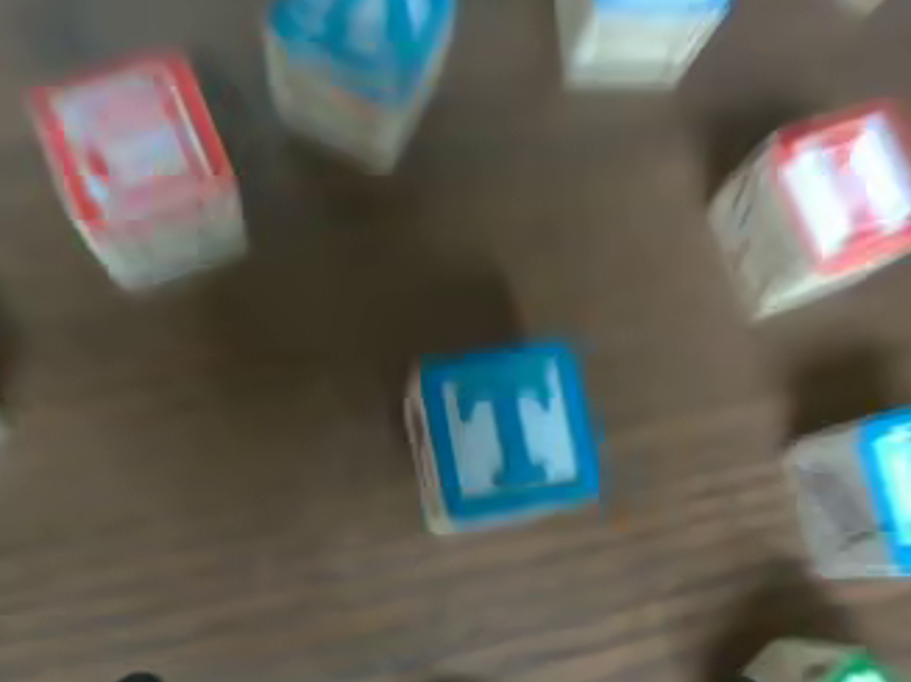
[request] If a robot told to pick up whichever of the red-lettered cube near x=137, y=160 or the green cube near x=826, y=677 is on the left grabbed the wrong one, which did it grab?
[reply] the green cube
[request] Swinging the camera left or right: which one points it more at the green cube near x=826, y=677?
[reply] right
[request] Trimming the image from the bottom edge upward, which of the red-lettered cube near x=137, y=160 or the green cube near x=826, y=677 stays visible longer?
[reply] the red-lettered cube
